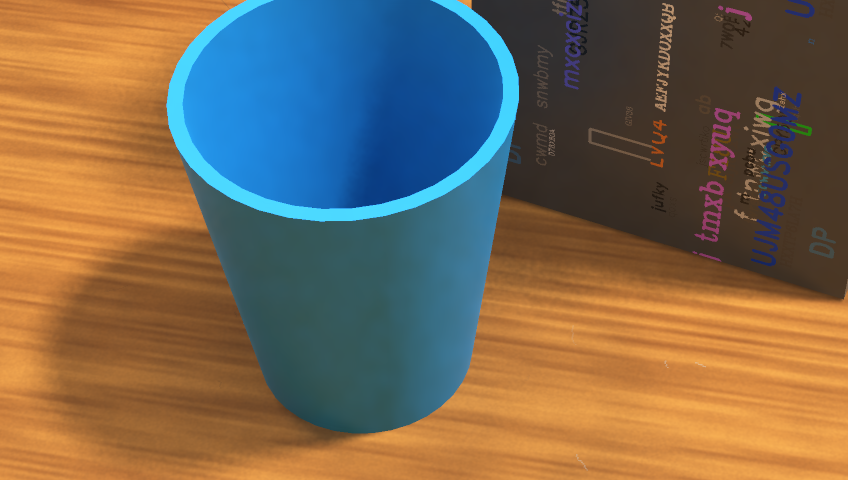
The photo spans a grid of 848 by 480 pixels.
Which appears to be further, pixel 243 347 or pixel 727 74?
pixel 243 347

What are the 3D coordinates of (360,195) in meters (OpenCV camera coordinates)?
(-0.014, -0.010, 0.419)

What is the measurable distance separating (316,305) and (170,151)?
0.111 meters

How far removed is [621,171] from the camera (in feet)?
1.399

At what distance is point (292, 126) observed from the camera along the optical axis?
0.402 metres

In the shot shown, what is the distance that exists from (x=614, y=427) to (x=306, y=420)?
0.065 meters

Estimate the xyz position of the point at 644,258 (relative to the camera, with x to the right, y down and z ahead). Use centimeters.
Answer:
(5.0, 0.4, 43.6)

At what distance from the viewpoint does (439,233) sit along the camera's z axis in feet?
1.164

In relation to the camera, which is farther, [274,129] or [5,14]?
[5,14]

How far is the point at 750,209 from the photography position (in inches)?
16.43

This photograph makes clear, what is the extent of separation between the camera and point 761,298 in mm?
427

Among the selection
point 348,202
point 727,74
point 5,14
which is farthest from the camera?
point 5,14

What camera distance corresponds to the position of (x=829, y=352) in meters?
0.416

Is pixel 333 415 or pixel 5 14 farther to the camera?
pixel 5 14

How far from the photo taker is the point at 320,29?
1.281 feet

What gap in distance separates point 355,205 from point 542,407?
0.196ft

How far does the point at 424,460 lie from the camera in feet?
1.316

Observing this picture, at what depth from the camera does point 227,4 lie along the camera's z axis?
1.635 ft

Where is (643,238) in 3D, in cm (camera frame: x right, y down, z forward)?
(5.0, 0.0, 44.0)

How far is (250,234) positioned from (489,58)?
0.193 feet

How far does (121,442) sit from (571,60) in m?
0.124

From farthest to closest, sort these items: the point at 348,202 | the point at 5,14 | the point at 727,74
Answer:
the point at 5,14
the point at 348,202
the point at 727,74

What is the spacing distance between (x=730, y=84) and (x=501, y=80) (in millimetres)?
55
